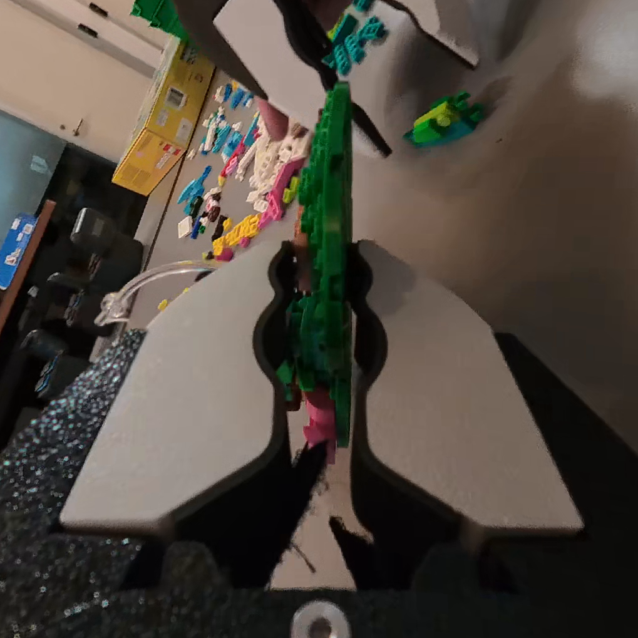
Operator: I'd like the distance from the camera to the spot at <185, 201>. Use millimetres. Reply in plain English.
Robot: 560 mm, roughly.
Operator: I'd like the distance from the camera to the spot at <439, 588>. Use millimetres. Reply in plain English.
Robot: 59 mm, roughly.
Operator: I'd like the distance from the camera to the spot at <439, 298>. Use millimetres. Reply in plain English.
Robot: 103 mm, roughly.
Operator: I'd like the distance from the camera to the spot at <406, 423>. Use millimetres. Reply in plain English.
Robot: 78 mm, roughly.
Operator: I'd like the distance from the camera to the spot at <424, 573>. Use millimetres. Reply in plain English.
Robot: 60 mm, roughly.
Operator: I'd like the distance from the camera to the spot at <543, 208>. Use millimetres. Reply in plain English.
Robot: 147 mm, roughly.
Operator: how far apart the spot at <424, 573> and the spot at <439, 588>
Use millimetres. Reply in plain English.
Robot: roughly 2 mm
